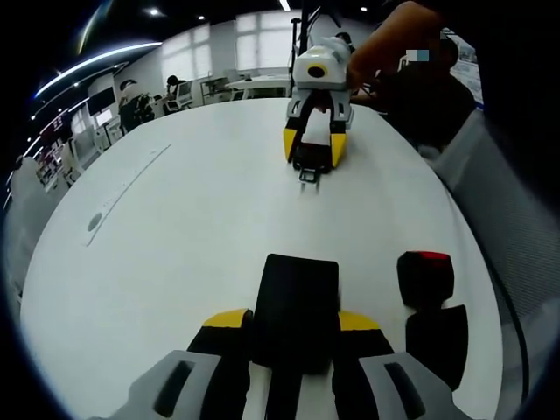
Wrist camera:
Where along the depth axis is the surface at (299, 168), counting from the camera? Reply in plain English.
The depth is 23.5 centimeters.

I want to know how far the surface at (342, 180) is from the camera. Reply in plain English.
Roughly 22.7 centimeters from the viewpoint.

What depth does the camera see the surface at (341, 90) at? Reply in plain English.
That's 22.1 centimeters.

I'd like the distance from the camera to the surface at (143, 241). Reply in plain English.
Close to 15.9 centimeters.

For this image, determine the depth of the surface at (164, 100). Reply in plain English.
Roughly 244.9 centimeters.

